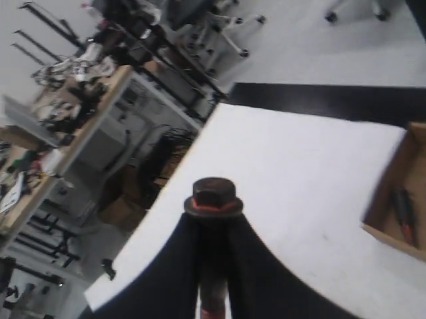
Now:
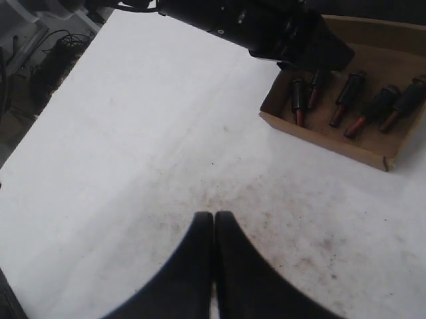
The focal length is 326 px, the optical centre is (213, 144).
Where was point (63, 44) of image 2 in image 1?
[166, 138]
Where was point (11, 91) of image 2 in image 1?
[123, 180]
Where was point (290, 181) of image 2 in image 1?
[405, 303]
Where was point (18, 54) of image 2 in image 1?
[129, 146]
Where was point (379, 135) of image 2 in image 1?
out of view
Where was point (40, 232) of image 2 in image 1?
out of view
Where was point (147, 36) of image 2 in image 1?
[243, 141]
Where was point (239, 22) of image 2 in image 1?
moved
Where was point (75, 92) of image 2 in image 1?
[180, 190]
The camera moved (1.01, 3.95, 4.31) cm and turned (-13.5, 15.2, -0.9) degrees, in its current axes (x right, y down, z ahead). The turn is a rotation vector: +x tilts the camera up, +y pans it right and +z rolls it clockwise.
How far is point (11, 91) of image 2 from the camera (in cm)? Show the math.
In image 1: (123, 180)
Lens distortion: small
Without the rotation = (123, 180) rotated by (13.5, -15.2, 0.9) degrees = (19, 100)
Disparity in y = 100 - 91 = 9 px, too small to triangulate
Estimated depth: about 191.6 cm
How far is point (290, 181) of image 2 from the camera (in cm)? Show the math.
In image 1: (405, 303)
Lens distortion: small
Without the rotation = (405, 303) rotated by (13.5, -15.2, 0.9) degrees = (291, 207)
Disparity in y = 207 - 181 = 26 px
Pixels from centre = 207 - 144 = 63 px
Depth = (focal length * move down - pixels from centre * move ahead) / disparity = (326 * 3.95 - 63 * 4.31) / 26 = (1287.7 - 271.53) / 26 = 1016.17 / 26 = 39.1 cm
